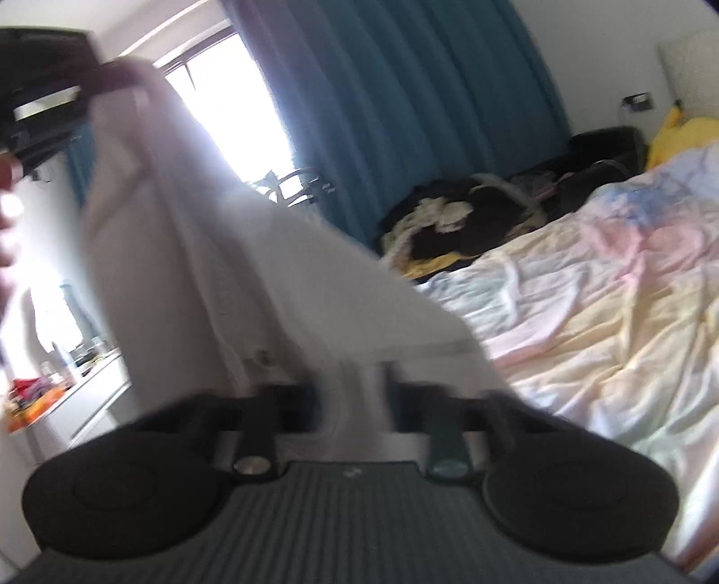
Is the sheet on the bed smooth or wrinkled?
The sheet is wrinkled.

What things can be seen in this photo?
There is a bed with a multicoloured sheet, blue curtains, a bright window, a pale cloth held up in front, a pile of dark clothes or fabric, something yellow by the pillow, a white surface with small items on it, and black gripper parts.

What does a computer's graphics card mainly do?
It renders images for the display.

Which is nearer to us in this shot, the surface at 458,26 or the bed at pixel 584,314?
The bed at pixel 584,314

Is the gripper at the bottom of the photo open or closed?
The gripper looks open, with a gap between its two jaws.

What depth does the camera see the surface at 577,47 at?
Around 112 cm

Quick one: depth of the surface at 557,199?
Around 140 cm

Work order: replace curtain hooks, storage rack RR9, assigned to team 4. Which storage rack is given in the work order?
The storage rack is RR9.

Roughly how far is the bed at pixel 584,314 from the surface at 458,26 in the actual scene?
Around 184 cm

